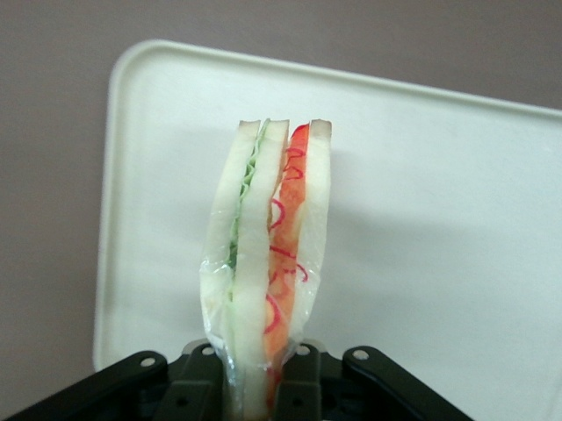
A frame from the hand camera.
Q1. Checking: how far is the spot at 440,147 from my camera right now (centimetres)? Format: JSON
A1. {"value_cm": 23.5}

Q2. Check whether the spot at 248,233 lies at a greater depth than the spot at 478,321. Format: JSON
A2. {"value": false}

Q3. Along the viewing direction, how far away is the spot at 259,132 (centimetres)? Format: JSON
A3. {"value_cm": 14.3}

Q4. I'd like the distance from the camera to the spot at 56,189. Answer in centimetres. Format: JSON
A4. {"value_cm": 24.8}

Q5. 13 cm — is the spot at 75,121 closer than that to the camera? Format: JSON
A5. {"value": false}

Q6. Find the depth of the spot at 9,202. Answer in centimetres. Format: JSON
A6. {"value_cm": 25.0}

